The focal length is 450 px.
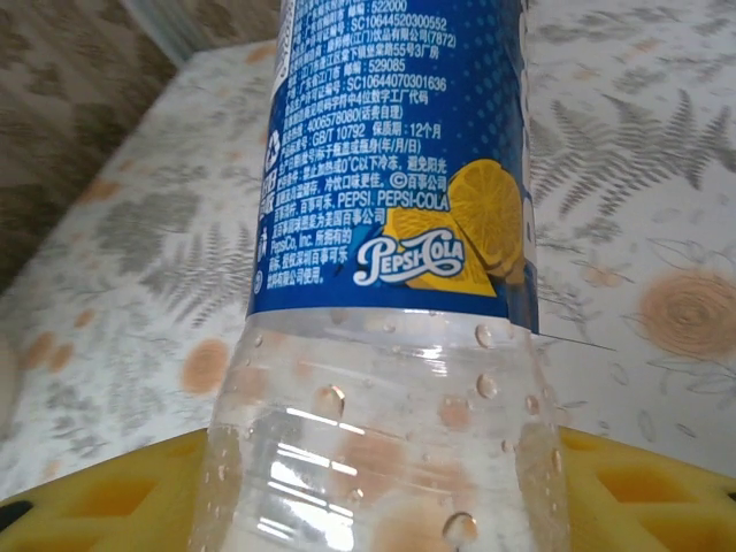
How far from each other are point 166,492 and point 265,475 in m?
0.016

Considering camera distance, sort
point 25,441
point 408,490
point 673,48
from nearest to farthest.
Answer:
point 408,490, point 673,48, point 25,441

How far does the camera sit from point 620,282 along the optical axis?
225mm

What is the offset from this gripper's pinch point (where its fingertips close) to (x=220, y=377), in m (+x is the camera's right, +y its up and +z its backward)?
(-0.103, -0.033, -0.209)

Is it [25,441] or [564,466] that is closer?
[564,466]

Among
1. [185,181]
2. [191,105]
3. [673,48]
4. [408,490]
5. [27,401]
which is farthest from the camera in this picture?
[191,105]

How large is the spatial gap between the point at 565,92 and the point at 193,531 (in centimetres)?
33.1

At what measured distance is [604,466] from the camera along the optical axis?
0.232 ft

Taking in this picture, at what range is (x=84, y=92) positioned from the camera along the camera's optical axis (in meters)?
0.588

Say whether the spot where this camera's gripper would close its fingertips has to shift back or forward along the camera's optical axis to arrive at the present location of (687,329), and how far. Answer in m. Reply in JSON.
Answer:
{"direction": "forward", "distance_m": 0.108}

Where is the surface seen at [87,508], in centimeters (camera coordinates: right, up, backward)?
(-4.2, -3.4, -6.5)

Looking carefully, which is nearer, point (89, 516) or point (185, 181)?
point (89, 516)

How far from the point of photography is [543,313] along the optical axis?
9.19 inches

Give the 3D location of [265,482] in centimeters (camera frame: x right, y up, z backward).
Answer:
(-1.5, -2.9, -6.2)

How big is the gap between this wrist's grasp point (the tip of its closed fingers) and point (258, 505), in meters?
0.037

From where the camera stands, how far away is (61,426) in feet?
1.130

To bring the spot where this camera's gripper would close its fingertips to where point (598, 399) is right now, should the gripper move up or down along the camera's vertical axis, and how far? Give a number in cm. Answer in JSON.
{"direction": "down", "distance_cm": 2.1}

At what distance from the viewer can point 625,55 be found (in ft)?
0.988

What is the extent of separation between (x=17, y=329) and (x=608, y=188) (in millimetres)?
540

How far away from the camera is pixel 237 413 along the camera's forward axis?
0.069m

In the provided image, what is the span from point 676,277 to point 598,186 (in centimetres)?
7.0

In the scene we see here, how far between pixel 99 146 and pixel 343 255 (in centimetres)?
69.0

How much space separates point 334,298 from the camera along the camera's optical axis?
6.1 centimetres

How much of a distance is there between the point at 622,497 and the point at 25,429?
442mm

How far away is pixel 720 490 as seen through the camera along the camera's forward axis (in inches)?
2.48

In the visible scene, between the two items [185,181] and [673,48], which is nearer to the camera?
[673,48]

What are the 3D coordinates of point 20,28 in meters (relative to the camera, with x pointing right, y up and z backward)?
(-0.413, 0.291, -0.524)
